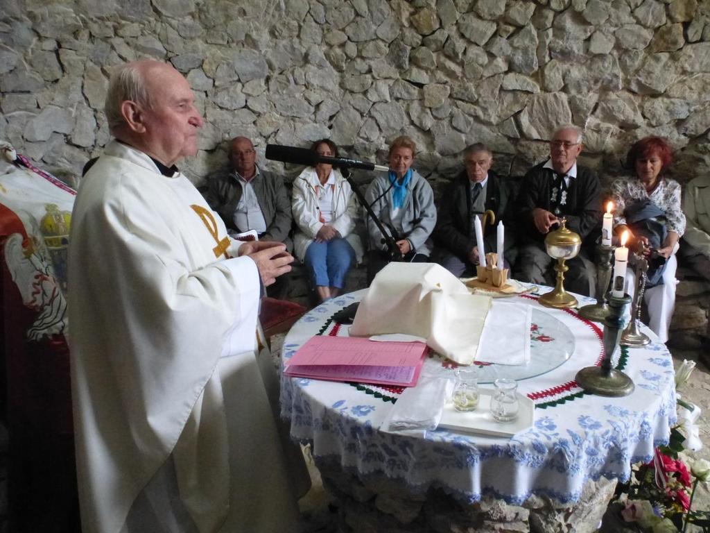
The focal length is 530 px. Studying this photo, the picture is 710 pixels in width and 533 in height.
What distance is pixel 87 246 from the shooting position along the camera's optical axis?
1.29m

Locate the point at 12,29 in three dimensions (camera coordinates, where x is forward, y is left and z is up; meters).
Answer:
(3.16, 2.05, 1.42)

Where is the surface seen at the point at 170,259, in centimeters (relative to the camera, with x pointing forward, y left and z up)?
(130, 45, 2)

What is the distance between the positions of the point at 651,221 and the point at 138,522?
3.22m

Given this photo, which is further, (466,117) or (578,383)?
(466,117)

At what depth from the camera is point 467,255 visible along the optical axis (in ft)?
11.5

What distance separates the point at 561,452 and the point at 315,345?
26.2 inches

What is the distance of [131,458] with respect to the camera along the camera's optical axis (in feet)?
4.48

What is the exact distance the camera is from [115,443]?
1370 mm

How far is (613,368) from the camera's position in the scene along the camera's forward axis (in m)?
1.26

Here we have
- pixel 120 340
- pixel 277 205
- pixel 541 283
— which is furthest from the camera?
pixel 277 205

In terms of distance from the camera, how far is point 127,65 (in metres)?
1.39

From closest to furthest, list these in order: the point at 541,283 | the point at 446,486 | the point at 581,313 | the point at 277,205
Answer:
the point at 446,486 → the point at 581,313 → the point at 541,283 → the point at 277,205

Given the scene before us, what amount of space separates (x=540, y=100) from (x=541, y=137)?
26cm

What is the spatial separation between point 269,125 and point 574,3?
2.31m

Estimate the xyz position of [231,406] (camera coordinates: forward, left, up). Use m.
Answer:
(1.50, 0.35, -0.40)

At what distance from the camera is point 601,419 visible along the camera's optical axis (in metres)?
1.10

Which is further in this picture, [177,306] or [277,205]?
[277,205]

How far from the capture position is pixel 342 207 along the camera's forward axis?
3879mm

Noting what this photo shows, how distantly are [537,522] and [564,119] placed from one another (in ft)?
10.6

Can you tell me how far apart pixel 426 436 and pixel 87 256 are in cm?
91

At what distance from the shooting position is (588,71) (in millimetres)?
3756
